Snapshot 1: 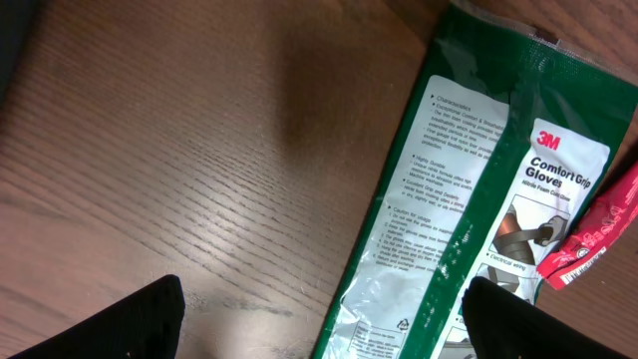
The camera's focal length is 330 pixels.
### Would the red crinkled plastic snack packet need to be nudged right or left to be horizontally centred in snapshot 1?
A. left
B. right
A

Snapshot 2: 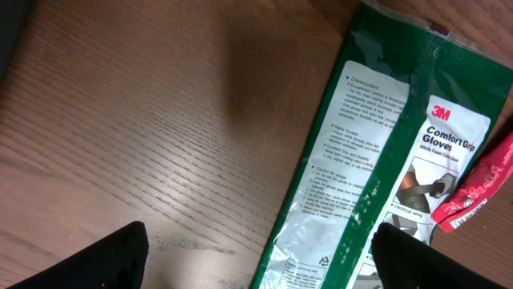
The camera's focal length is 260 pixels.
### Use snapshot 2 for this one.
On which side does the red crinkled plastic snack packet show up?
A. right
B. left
A

